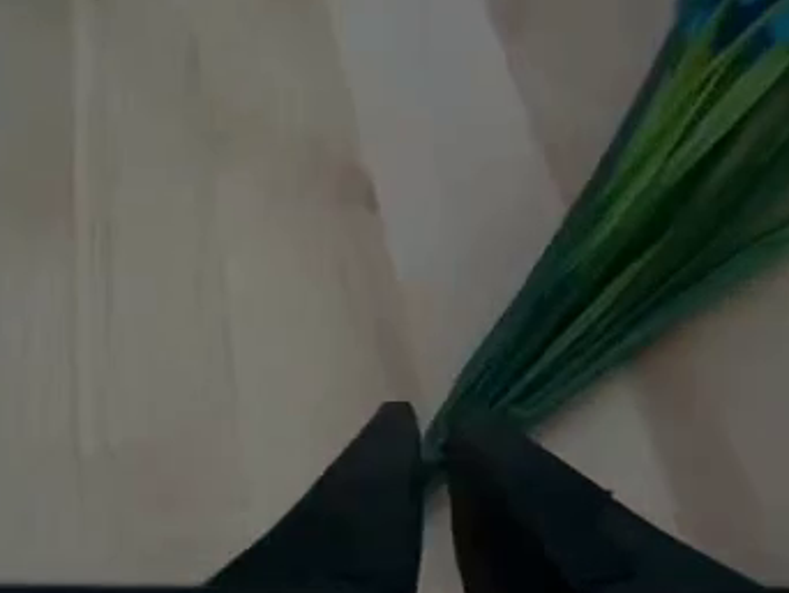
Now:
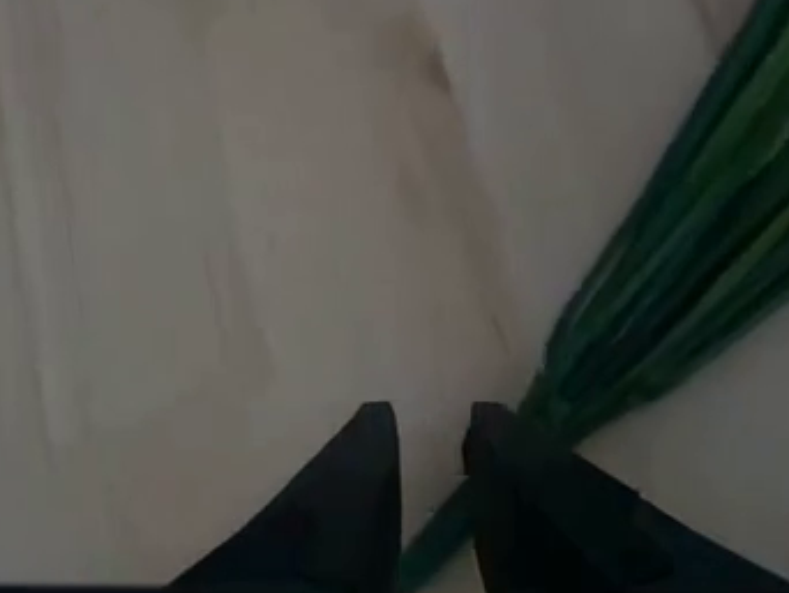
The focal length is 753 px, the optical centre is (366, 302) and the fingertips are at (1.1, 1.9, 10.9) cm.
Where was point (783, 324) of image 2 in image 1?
[604, 393]
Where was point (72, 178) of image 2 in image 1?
[118, 271]
